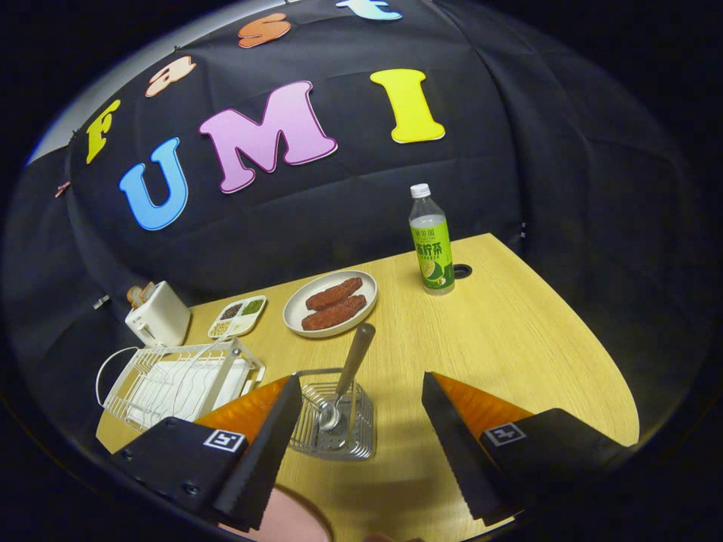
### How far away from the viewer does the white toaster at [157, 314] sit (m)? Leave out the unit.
0.476

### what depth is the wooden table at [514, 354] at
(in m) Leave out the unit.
0.264

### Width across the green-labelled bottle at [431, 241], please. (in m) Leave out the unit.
0.059

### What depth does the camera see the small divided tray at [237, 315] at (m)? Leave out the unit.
0.561

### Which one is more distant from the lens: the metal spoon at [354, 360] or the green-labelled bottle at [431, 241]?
green-labelled bottle

